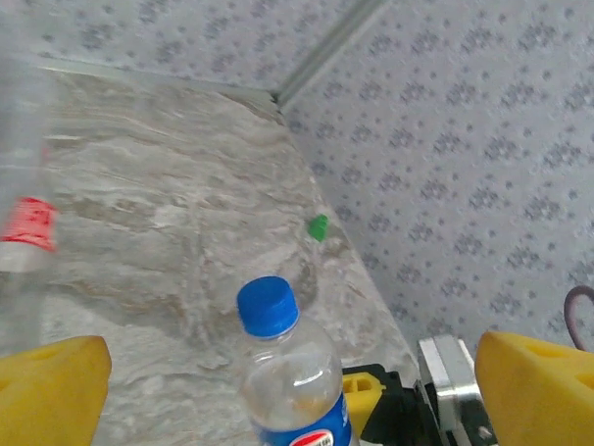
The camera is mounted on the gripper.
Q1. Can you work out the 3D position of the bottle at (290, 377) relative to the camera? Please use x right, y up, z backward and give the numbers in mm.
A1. (3, -88, -203)

